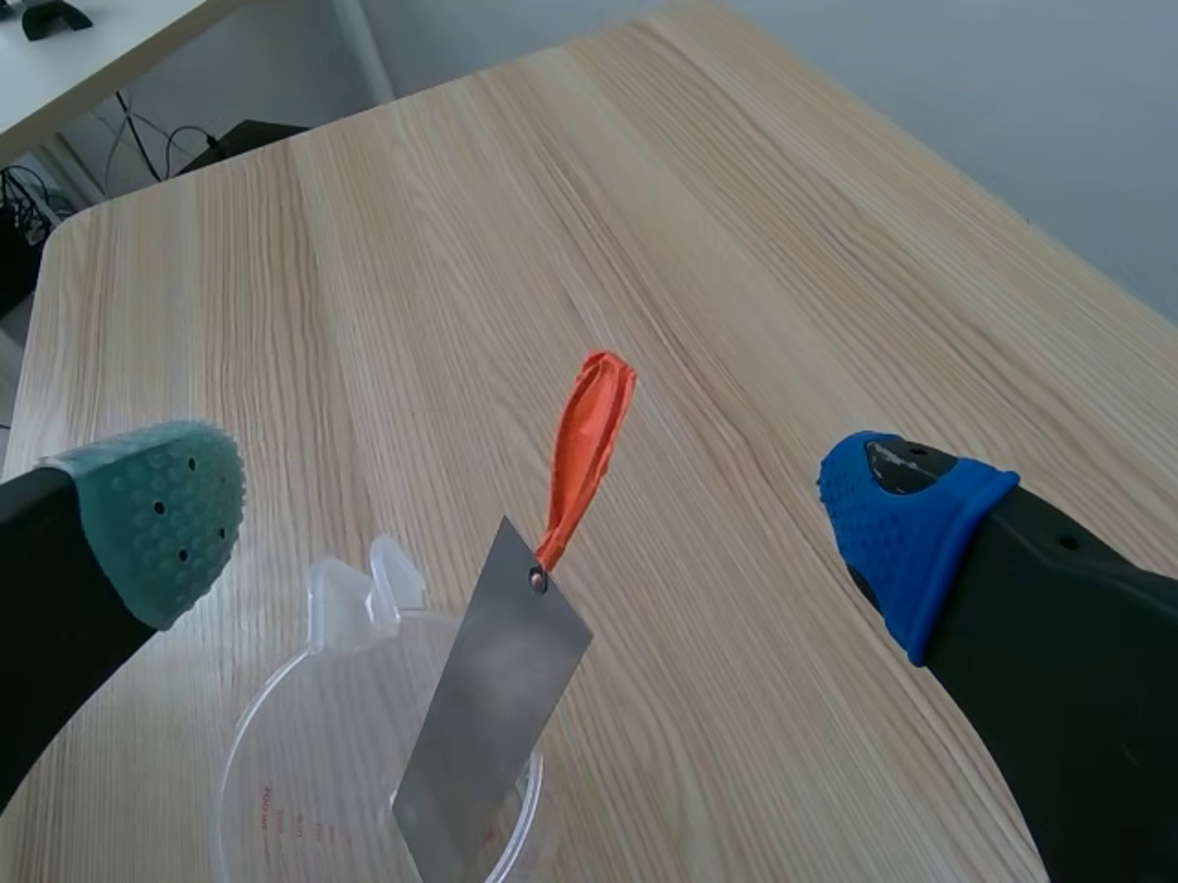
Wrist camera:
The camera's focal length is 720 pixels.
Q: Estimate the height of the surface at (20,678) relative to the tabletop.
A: roughly 21.7 cm
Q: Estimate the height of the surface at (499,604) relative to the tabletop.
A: roughly 10.7 cm
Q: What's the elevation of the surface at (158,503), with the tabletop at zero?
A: roughly 21.4 cm
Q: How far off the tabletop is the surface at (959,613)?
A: roughly 19.5 cm
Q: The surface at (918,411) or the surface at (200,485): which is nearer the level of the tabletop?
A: the surface at (918,411)
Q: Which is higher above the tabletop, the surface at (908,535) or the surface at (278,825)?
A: the surface at (908,535)
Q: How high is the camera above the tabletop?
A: roughly 28.3 cm
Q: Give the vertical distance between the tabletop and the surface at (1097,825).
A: roughly 19.5 cm
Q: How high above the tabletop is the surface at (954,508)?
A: roughly 20.4 cm
